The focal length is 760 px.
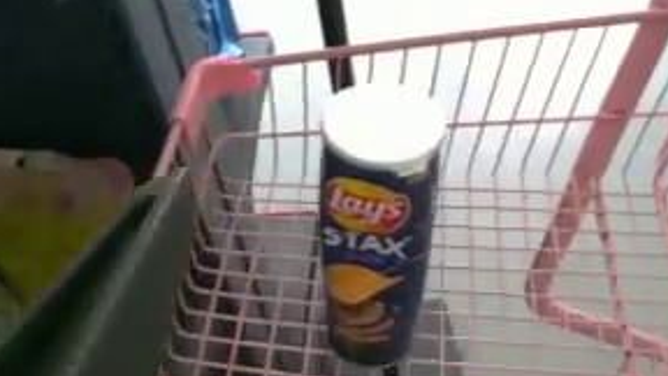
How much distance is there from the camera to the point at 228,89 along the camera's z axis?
61.5 centimetres

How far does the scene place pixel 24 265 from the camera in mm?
605

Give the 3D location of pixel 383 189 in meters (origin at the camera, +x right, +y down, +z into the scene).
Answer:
(0.029, 0.001, 0.415)

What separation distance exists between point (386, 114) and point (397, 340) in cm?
17.1

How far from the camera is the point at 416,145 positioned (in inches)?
15.98

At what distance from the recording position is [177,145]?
55.1cm

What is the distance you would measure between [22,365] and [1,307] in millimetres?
449

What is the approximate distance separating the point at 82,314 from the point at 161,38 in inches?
20.20

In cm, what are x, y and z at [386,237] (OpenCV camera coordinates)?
(3.2, 3.0, 44.5)

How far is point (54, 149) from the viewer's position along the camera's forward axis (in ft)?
1.976

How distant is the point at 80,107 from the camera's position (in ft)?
1.888

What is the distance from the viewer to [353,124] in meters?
0.419

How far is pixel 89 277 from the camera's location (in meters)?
0.102

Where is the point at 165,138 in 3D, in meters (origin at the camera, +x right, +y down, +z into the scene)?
(-0.124, -0.037, 0.598)

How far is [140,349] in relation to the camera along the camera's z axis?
0.345 ft
